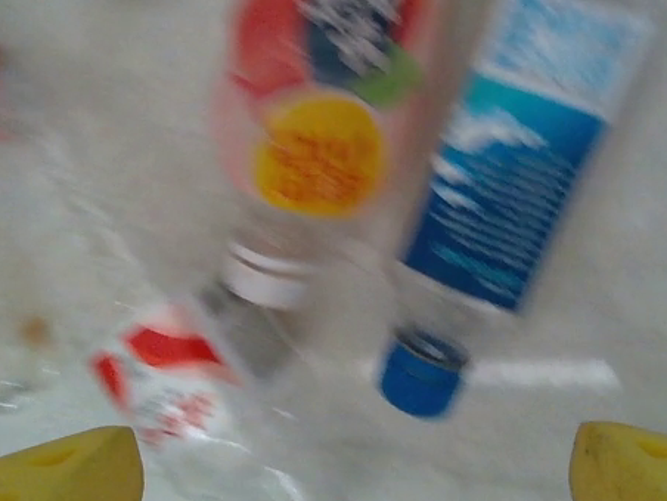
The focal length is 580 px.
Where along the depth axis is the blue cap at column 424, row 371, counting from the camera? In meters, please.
Approximately 0.203 m.
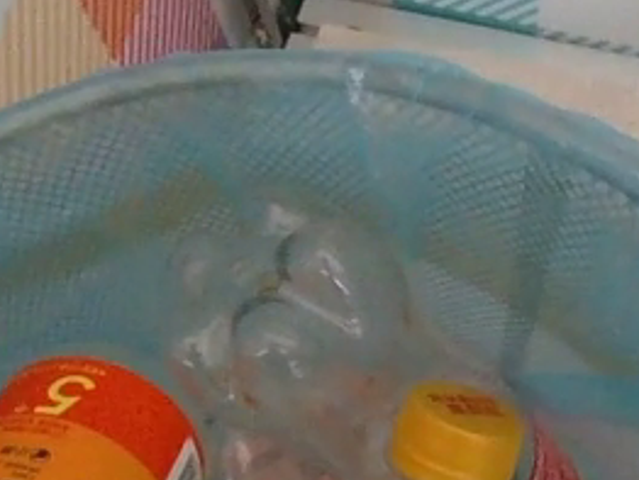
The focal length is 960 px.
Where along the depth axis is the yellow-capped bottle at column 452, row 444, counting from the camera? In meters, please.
Approximately 0.219 m.
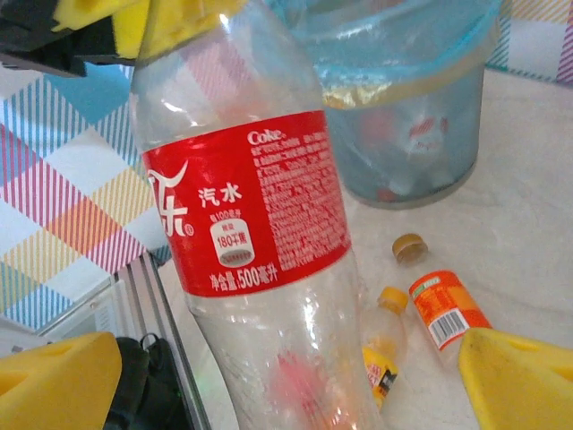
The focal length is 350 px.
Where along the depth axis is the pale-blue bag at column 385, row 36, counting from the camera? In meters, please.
Approximately 0.299 m.
